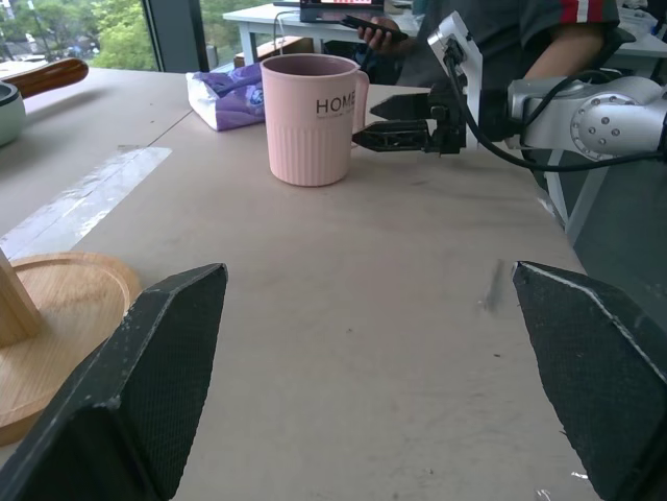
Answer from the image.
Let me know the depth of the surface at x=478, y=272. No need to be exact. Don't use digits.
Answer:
Twenty-nine centimetres
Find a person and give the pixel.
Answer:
x=499, y=30
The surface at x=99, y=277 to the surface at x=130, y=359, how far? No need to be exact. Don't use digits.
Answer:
Twenty-four centimetres
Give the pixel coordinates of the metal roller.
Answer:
Not found
